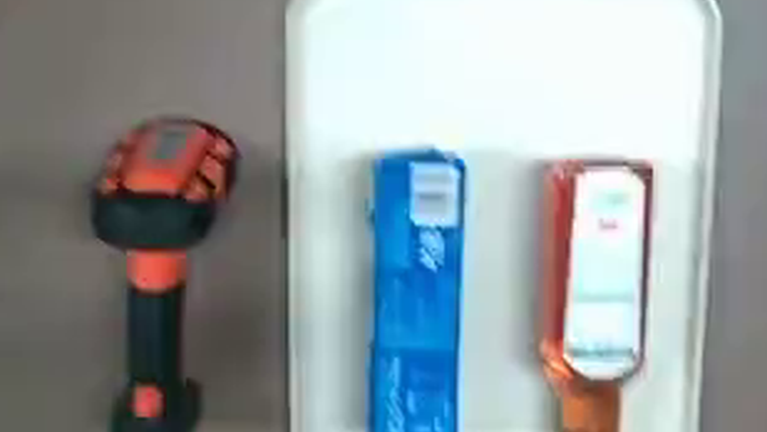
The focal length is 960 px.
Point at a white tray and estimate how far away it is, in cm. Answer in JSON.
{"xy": [515, 70], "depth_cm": 60.0}
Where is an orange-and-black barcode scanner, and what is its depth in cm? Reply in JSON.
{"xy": [167, 182], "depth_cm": 53.2}
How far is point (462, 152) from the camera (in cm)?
60.9
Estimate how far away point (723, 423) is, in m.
0.64
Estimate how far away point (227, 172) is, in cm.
58.7
